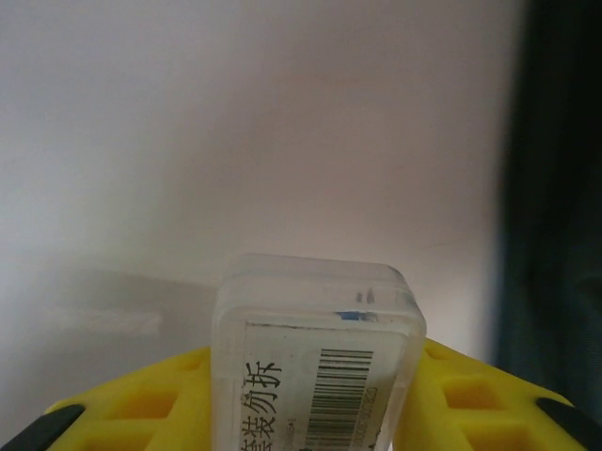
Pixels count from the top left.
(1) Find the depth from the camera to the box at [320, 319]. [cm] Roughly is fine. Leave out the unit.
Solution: 6
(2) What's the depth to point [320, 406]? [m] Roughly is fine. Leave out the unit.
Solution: 0.07
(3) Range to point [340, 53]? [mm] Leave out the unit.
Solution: 135
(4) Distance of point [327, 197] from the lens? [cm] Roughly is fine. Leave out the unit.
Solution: 15
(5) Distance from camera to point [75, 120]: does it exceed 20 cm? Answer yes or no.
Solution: no
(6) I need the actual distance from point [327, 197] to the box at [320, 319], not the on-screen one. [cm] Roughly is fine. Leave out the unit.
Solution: 9
